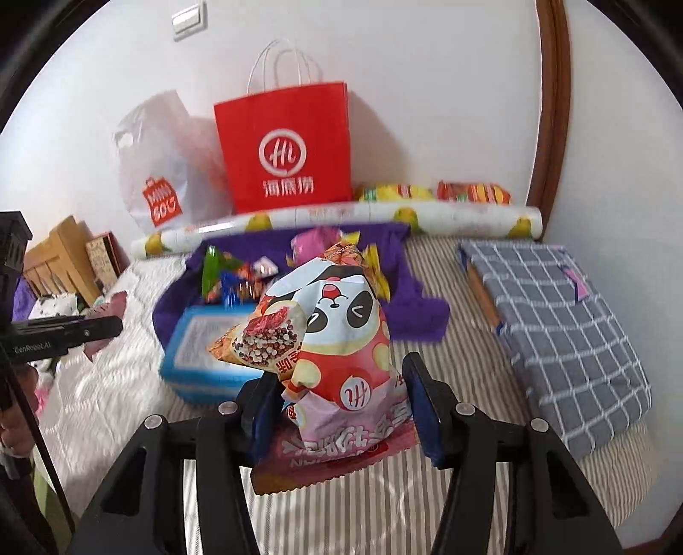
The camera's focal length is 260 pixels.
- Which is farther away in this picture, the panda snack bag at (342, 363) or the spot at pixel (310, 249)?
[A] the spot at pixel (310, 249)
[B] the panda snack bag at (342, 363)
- A
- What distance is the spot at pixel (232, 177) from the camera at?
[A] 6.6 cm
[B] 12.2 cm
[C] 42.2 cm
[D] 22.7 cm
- C
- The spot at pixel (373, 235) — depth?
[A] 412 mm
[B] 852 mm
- A
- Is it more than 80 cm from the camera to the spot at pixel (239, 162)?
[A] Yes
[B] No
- B
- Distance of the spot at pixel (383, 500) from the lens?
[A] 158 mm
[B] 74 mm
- A
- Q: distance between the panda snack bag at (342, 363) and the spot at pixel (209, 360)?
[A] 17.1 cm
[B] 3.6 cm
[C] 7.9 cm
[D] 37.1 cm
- A
